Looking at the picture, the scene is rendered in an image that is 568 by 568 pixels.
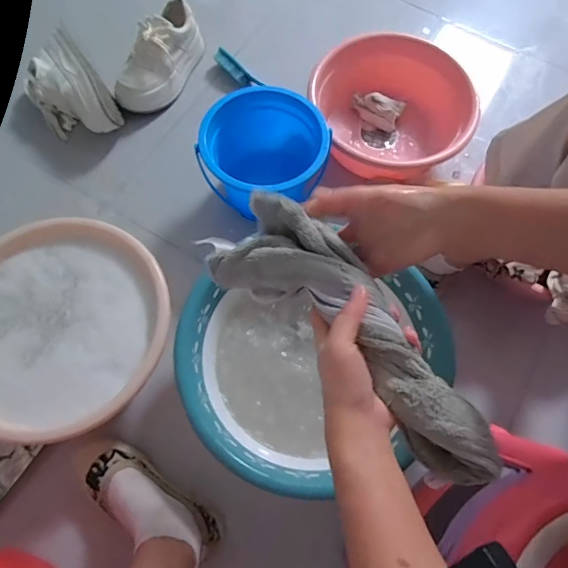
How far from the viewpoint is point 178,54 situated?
863 mm

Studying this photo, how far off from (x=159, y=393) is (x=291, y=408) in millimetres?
221

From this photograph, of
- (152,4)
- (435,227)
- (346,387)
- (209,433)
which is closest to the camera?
(346,387)

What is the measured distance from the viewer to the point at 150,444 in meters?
0.680

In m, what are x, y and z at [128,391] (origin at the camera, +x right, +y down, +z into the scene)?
(-0.220, 0.152, 0.622)

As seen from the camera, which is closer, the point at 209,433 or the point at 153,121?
the point at 209,433

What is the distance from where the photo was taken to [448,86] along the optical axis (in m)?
0.853

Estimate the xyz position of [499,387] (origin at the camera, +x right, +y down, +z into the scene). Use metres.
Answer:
(0.351, 0.169, 0.718)

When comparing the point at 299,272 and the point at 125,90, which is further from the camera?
the point at 125,90

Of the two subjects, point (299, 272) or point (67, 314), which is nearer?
point (299, 272)

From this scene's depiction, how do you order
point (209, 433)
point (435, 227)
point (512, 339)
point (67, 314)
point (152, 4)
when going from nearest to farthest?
point (435, 227) < point (209, 433) < point (67, 314) < point (512, 339) < point (152, 4)

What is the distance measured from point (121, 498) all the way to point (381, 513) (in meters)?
0.417

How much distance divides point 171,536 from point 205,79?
83.2 cm

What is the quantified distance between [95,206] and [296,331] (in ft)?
1.468

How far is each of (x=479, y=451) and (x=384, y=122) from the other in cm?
69.7

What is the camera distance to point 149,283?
674mm

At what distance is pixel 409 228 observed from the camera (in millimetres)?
367

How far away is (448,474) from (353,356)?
0.445ft

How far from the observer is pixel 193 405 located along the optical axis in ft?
1.876

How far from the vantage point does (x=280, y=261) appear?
15.35 inches

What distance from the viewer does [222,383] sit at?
65.5 cm

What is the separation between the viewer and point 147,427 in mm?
688

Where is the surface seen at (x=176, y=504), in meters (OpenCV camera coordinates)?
(-0.143, 0.294, 0.587)
